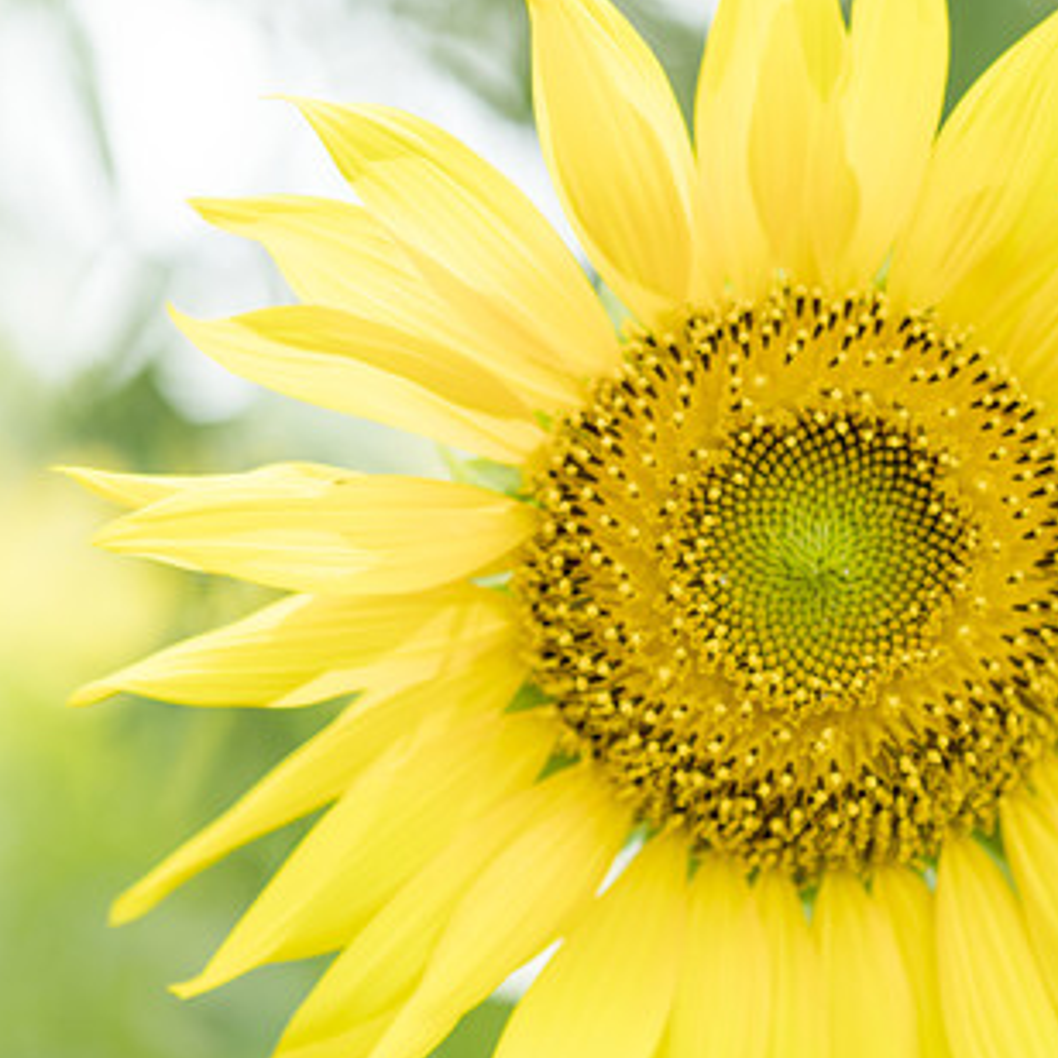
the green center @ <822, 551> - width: 3.9 cm.
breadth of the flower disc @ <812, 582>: 7.3 cm.
